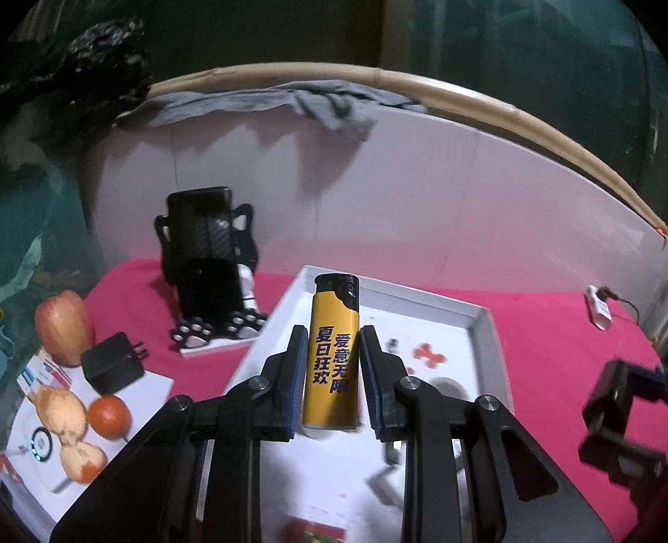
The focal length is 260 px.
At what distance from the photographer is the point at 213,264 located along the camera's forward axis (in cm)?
25.2

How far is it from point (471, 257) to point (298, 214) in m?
0.27

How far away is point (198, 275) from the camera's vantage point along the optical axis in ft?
0.81

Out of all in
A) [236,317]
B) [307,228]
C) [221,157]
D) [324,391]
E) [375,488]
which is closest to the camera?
[324,391]

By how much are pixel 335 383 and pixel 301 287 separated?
0.754 ft

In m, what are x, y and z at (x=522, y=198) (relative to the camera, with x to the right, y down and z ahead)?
(0.282, -0.109, 0.311)

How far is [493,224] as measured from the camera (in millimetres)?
335

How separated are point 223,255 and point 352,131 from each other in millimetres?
189

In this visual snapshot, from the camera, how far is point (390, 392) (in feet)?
0.25

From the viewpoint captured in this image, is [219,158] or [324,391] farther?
[219,158]

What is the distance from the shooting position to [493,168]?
0.29m

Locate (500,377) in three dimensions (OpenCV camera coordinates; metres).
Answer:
(0.176, 0.111, 0.221)

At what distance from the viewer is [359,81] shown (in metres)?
0.26

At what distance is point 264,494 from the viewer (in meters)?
0.14

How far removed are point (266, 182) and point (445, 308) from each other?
27.6 centimetres

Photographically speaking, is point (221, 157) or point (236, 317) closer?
point (236, 317)

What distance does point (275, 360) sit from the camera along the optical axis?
0.308 ft

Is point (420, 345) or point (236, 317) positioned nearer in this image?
point (236, 317)

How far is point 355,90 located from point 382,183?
0.392 feet

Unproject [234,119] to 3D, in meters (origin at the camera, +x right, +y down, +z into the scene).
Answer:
(-0.117, -0.179, 0.257)

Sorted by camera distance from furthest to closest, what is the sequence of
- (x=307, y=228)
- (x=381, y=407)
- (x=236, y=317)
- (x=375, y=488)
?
(x=307, y=228), (x=236, y=317), (x=375, y=488), (x=381, y=407)

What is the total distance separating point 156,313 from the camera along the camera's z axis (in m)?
0.28

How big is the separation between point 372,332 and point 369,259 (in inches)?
10.28
